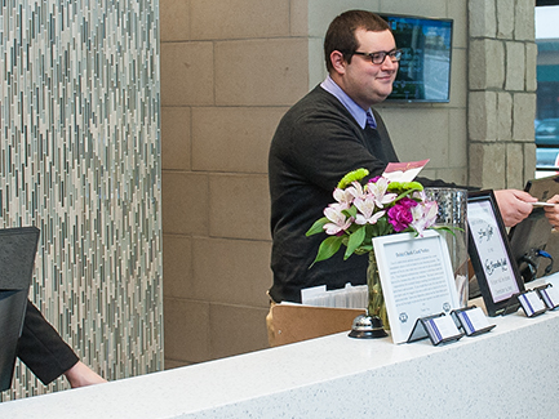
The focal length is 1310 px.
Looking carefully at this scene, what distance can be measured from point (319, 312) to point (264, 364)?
59cm

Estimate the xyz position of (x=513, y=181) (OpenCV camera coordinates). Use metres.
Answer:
(1.09, -0.13, 6.03)

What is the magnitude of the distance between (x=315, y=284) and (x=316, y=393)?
1298 mm

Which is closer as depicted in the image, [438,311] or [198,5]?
[438,311]

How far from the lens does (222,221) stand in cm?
538

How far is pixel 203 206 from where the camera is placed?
5451 mm

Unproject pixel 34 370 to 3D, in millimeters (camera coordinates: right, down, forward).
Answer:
(-454, 301, 2509)

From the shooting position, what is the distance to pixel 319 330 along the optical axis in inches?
115

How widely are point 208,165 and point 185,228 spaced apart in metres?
0.31

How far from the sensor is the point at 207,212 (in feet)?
17.8

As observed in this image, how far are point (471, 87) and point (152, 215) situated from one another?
194 centimetres

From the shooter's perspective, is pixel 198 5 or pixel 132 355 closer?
pixel 132 355

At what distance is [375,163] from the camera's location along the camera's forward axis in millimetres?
3449

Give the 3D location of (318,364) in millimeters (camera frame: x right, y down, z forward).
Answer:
(69, 270, 2295)

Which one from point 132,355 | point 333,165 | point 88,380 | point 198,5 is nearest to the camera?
point 88,380

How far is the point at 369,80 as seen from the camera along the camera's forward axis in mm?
3477

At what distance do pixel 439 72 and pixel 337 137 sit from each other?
2307 mm

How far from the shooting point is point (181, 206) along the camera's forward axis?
555cm

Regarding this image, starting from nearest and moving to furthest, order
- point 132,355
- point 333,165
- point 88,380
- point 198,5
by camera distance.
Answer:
point 88,380, point 333,165, point 132,355, point 198,5

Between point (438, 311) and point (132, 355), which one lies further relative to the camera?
point (132, 355)

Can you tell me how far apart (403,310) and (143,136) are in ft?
6.96

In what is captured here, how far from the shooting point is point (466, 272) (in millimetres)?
3071

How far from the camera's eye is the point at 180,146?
5540mm
